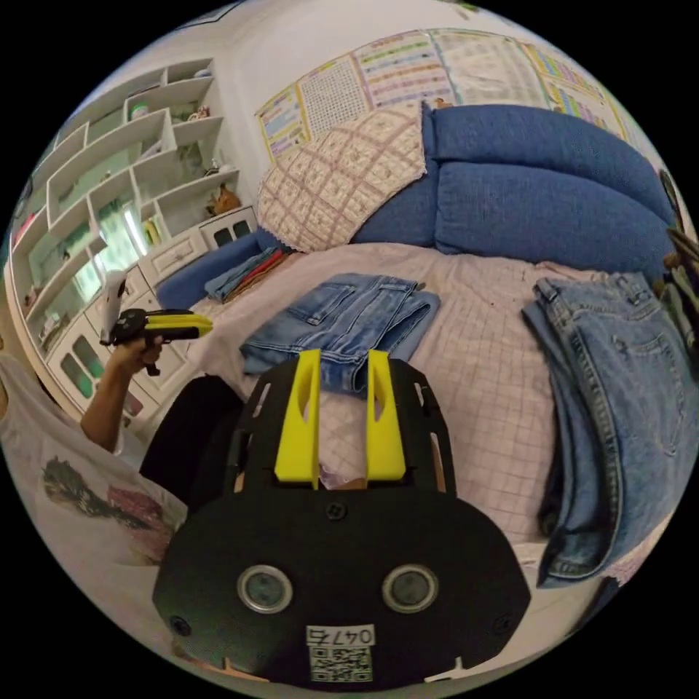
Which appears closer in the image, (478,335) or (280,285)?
(478,335)

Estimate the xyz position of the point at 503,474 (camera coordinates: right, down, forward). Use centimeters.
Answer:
(18.3, 14.2, 18.7)

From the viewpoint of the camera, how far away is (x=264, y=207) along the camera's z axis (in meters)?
1.044

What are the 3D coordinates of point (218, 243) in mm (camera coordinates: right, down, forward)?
(-1114, -943, 1344)

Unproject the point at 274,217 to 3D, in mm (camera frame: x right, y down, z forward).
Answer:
(-475, -841, 1021)

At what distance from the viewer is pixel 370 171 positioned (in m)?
0.618

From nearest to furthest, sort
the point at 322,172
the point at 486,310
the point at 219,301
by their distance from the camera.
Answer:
the point at 486,310, the point at 322,172, the point at 219,301

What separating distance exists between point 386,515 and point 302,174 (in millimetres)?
1264

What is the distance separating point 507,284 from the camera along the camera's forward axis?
45.3 centimetres

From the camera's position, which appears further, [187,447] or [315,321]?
[315,321]

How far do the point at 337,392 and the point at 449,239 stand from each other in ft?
2.199

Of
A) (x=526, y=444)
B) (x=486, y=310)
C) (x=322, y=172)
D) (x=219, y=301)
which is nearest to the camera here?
(x=526, y=444)

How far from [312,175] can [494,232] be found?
33.60 inches

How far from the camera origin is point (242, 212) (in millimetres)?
1373

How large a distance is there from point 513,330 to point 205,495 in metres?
0.626

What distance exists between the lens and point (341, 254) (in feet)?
2.712

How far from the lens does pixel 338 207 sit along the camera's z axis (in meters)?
0.768

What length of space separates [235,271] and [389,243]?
831 millimetres

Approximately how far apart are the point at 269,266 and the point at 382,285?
81.4cm

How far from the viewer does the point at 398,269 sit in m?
0.623

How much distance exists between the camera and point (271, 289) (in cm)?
75.4

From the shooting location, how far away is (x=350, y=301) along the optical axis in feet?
1.555

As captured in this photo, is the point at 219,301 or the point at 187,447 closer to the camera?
the point at 187,447
